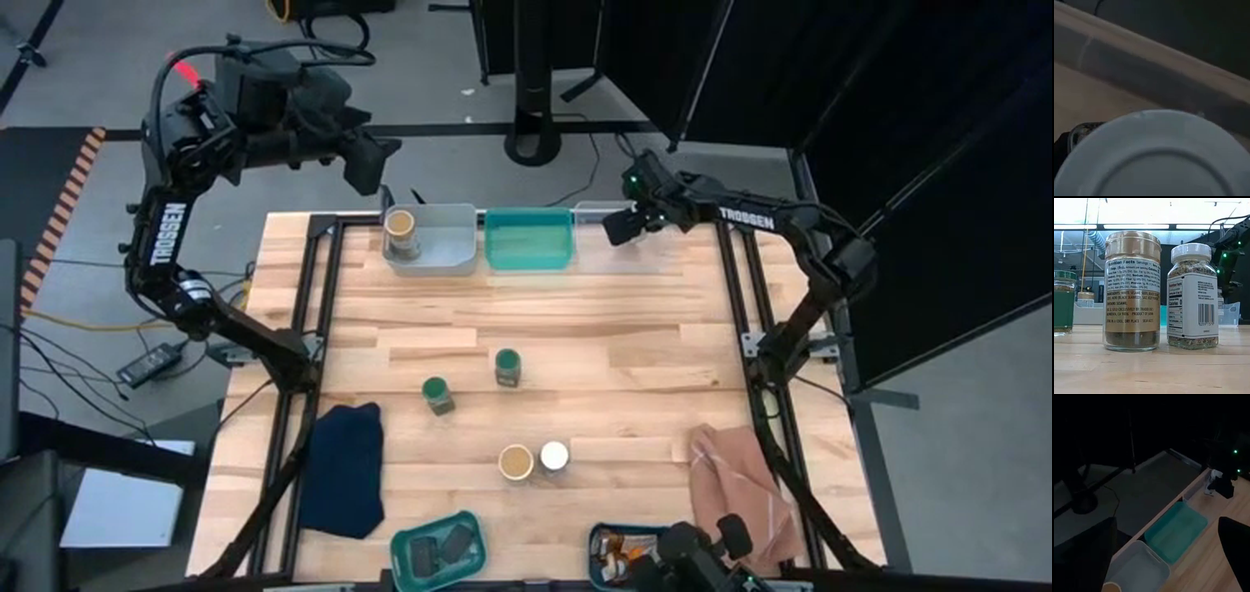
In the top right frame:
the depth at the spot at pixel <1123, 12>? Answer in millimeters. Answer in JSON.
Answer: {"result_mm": 1118}
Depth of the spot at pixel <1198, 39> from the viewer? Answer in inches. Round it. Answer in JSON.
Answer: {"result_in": 46}
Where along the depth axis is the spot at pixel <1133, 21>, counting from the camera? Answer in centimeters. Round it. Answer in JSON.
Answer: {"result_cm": 112}
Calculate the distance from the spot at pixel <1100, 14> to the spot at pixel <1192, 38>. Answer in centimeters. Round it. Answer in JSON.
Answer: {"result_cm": 41}
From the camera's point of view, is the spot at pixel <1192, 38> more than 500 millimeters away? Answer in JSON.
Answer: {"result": true}
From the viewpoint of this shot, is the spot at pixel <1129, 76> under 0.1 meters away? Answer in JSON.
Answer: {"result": false}
